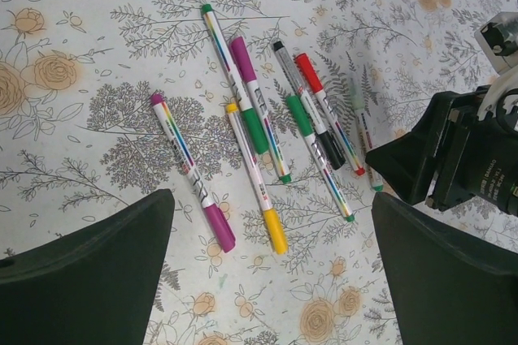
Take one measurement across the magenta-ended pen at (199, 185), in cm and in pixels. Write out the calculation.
Real size ~ 14.1 cm
Opposite edges: (154, 94), (231, 249)
Size in pixels = sqrt((231 - 154)**2 + (249 - 94)**2) = 173 px
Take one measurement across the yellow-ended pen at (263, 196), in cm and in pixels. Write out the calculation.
Real size ~ 14.2 cm
Opposite edges: (231, 103), (283, 252)
Size in pixels = sqrt((283 - 231)**2 + (252 - 103)**2) = 158 px
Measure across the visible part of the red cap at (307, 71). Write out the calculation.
Real size ~ 4.1 cm
Opposite edges: (299, 54), (317, 91)
Size in pixels = sqrt((317 - 299)**2 + (91 - 54)**2) = 41 px
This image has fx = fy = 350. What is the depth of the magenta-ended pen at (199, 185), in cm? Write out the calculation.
Distance = focal length * real size / size in pixels = 350 * 14.1 / 173 = 28.5 cm
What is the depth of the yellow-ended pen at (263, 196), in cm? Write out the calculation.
Distance = focal length * real size / size in pixels = 350 * 14.2 / 158 = 31.5 cm
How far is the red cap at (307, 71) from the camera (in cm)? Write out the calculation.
Distance = focal length * real size / size in pixels = 350 * 4.1 / 41 = 35.0 cm
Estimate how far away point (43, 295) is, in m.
0.07
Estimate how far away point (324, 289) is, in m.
0.34
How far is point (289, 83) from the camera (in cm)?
35.2
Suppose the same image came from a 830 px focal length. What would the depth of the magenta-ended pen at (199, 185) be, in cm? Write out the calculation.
Distance = focal length * real size / size in pixels = 830 * 14.1 / 173 = 67.6 cm
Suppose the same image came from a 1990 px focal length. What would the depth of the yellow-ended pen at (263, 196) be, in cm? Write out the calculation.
Distance = focal length * real size / size in pixels = 1990 * 14.2 / 158 = 178.8 cm
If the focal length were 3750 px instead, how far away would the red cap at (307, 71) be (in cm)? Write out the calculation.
Distance = focal length * real size / size in pixels = 3750 * 4.1 / 41 = 375.0 cm
